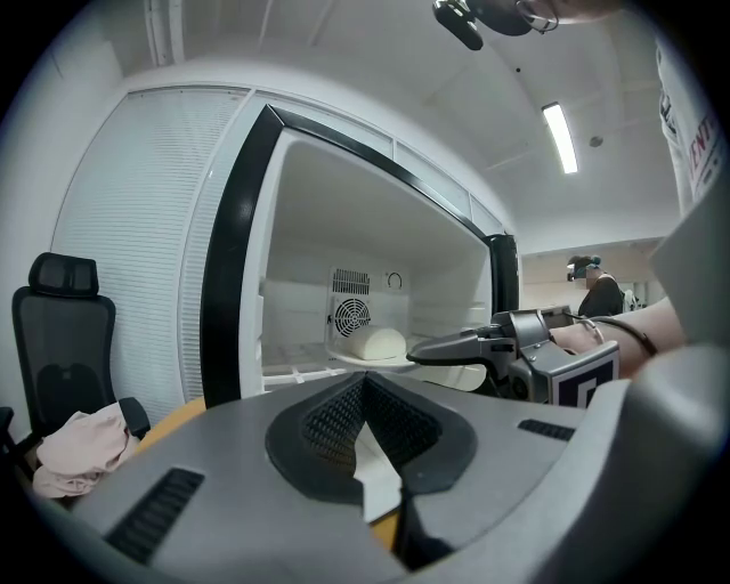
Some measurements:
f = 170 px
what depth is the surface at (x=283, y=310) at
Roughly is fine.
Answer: Roughly 27 cm.
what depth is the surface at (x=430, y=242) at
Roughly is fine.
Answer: Roughly 27 cm.
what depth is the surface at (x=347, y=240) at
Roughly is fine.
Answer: Roughly 28 cm.
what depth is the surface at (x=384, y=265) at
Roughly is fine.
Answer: Roughly 40 cm.
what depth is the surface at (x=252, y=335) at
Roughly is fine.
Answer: Roughly 8 cm.
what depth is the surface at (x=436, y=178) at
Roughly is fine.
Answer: Roughly 133 cm.
